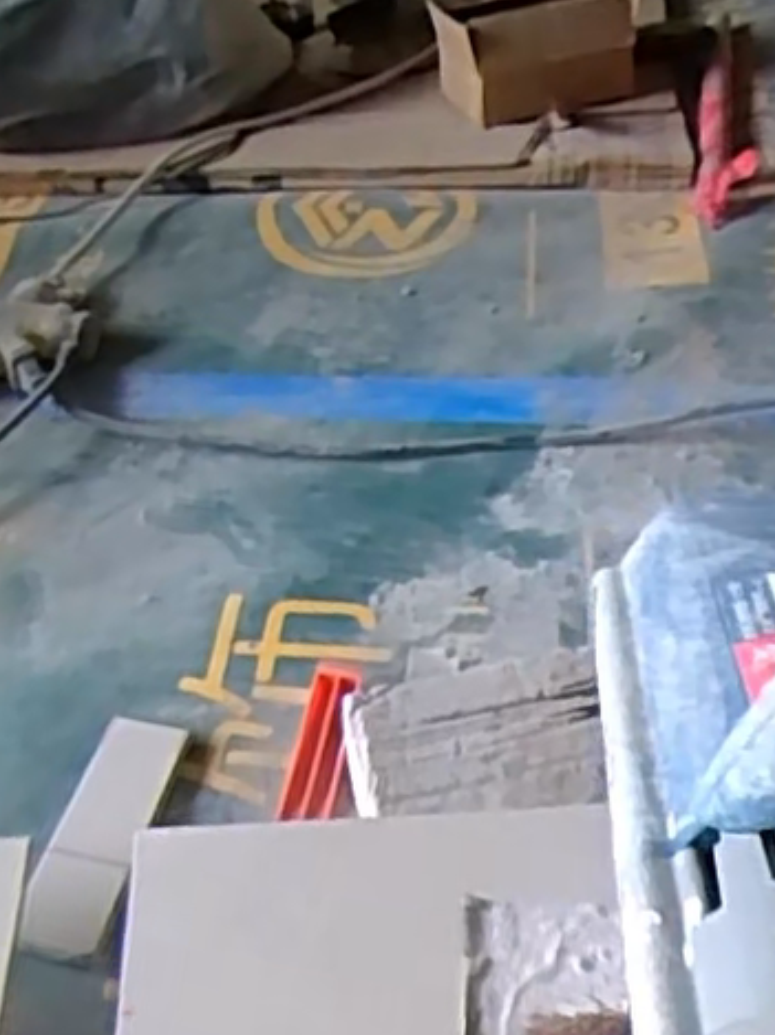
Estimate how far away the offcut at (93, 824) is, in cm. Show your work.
Edges: (146, 721), (46, 956)
Physical span ≈ 10.8 cm
Span in pixels = √((146 − 46)² + (956 − 721)²) = 255 px
Focal length ≈ 1320 px
Depth = focal length × physical span ÷ span in pixels = 1320 × 10.8 ÷ 255 = 55.9 cm
